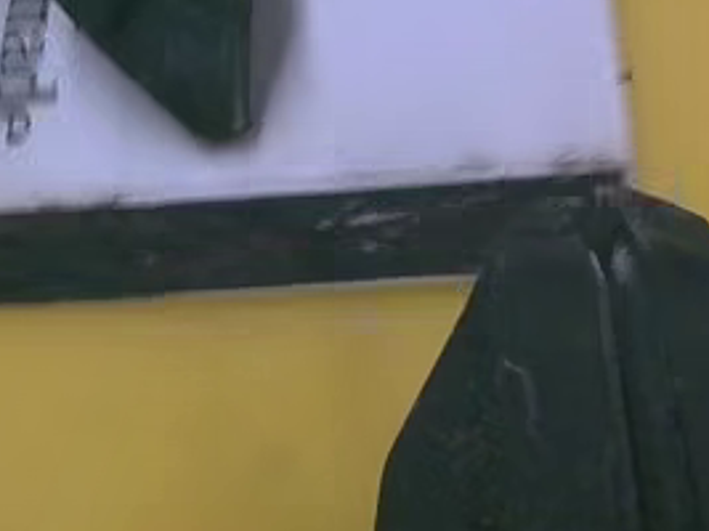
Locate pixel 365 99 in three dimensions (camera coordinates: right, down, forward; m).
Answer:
(0.001, -0.020, 0.128)

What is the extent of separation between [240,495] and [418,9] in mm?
63

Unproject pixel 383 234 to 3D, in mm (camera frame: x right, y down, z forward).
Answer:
(4, -4, 123)

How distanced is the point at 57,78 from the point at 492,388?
8.9cm

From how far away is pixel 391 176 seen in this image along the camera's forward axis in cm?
12.3

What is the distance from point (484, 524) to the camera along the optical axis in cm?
6.4

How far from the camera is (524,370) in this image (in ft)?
0.228

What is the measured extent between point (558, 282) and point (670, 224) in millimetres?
12

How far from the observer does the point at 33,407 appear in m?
0.123

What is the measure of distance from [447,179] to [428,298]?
14 mm

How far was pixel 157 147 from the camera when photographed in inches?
5.11

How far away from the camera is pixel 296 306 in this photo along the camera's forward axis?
0.403 feet

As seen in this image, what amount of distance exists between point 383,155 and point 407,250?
0.039 feet

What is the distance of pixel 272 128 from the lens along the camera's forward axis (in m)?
0.128

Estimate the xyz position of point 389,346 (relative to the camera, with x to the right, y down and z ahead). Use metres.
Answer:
(0.004, 0.009, 0.119)

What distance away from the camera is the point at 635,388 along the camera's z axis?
0.225 ft

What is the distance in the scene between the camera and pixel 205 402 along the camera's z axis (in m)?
0.120

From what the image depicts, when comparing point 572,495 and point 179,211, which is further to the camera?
point 179,211

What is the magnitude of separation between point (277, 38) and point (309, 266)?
32 mm
